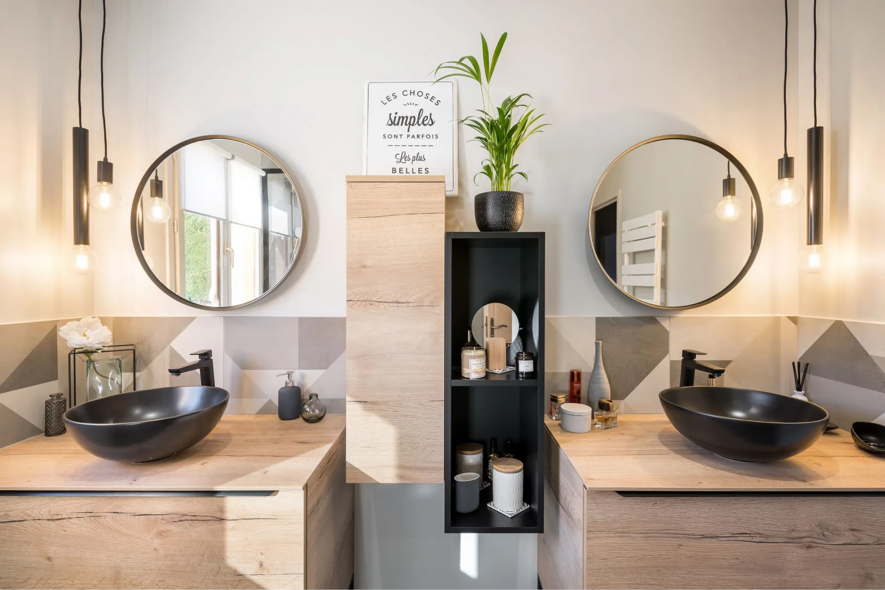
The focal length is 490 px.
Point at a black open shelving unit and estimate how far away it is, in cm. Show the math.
Position in the image: (496, 393)
Endpoints: (493, 232), (496, 532)
Span in pixels = √((496 − 493)² + (532 − 232)²) = 300 px
Physical span ≈ 87.9 cm
Distance = focal length × physical span / span in pixels = 490 × 87.9 / 300 = 143.6 cm
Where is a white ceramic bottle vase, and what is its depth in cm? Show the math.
Position in the image: (598, 380)
Endpoints: (595, 410), (599, 339)
Span in pixels = √((599 − 595)² + (410 − 339)²) = 71 px
Physical span ≈ 20.6 cm
Distance = focal length × physical span / span in pixels = 490 × 20.6 / 71 = 142.2 cm
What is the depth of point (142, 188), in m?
1.50
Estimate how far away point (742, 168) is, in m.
1.50
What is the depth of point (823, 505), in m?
1.06
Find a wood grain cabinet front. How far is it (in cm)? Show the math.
Position in the image: (397, 327)
Endpoints: (394, 481), (397, 176)
Span in pixels = √((397 − 394)² + (481 − 176)²) = 305 px
Physical span ≈ 76.5 cm
Distance = focal length × physical span / span in pixels = 490 × 76.5 / 305 = 122.9 cm
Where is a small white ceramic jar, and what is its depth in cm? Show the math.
Position in the image: (507, 484)
Endpoints: (506, 457), (508, 511)
Span in pixels = √((508 − 506)² + (511 − 457)²) = 54 px
Physical span ≈ 14.1 cm
Distance = focal length × physical span / span in pixels = 490 × 14.1 / 54 = 127.9 cm
